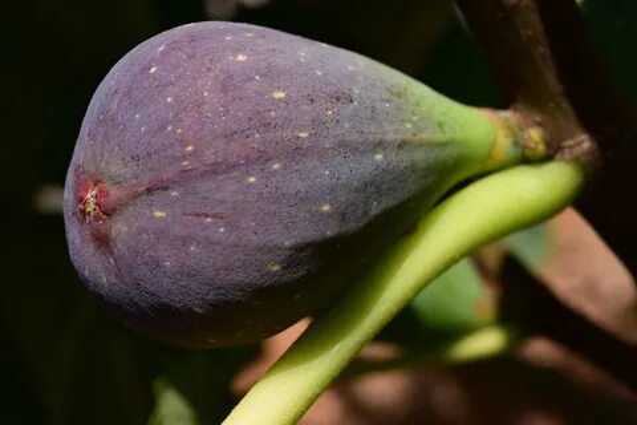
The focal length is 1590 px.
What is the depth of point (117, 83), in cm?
21.9
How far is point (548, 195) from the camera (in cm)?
23.9
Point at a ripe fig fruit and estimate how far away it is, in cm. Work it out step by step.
Position in the image: (255, 178)
Edges: (68, 230), (510, 114)
Size in pixels = sqrt((510 - 68)^2 + (230 - 114)^2) = 457 px
Actual size ≈ 6.2 cm
Depth = focal length * actual size / size in pixels = 1590 * 6.2 / 457 = 21.6 cm
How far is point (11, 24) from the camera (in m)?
0.311
